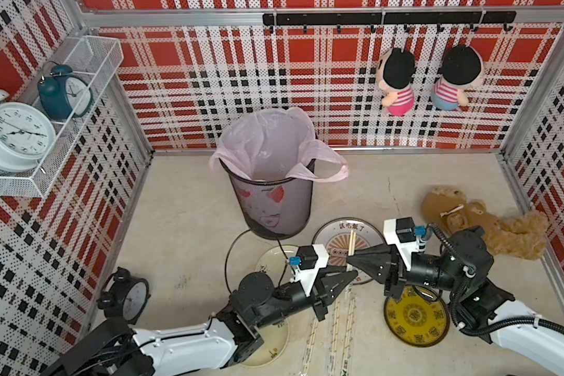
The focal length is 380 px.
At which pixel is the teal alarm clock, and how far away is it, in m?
(63, 96), 0.725 m
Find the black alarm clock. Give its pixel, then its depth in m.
(123, 296), 0.825 m
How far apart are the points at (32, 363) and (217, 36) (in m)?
0.83
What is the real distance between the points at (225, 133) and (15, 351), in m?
0.59
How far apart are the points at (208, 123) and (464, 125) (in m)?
0.82
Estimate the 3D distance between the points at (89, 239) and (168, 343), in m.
0.61
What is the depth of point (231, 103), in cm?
115.6
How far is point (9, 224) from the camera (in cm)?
71.9
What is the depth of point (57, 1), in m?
0.86
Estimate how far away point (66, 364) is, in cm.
45.1
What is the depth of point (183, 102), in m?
1.14
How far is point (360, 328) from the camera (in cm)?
87.8
